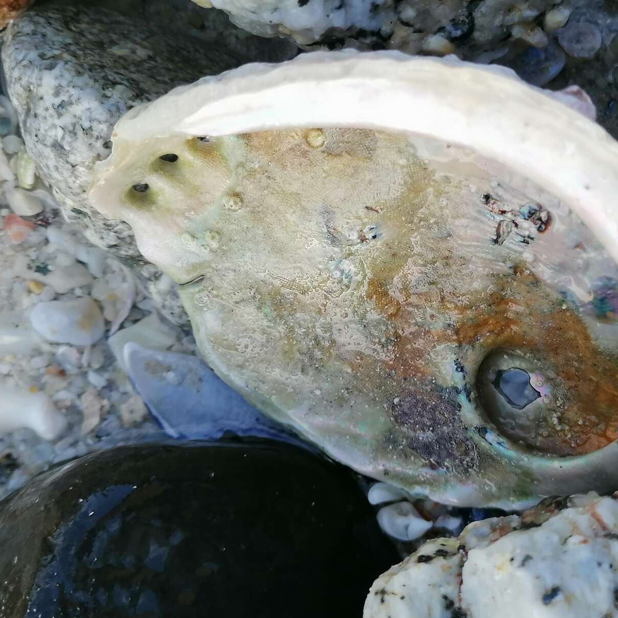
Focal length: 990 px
Tell me the distance between the speckled granite rock seen at [91, 99] and the broken shell fragment seen at [425, 270]. In the real scene, the speckled granite rock seen at [91, 99] and the broken shell fragment seen at [425, 270] are separated by 70 mm, point to point.
Please report the distance between the lens and the broken shell fragment seen at [425, 270]. As far as I can tell, the broken shell fragment seen at [425, 270] is 178 mm from the camera.
how about the speckled granite rock seen at [91, 99], is it farther than 80 mm from the camera
(yes/no) Yes.
What's the range from the camera to the small white pebble seen at [14, 408]? Seen from the camera, the small white pebble seen at [14, 408] lies at a depth of 207 mm.
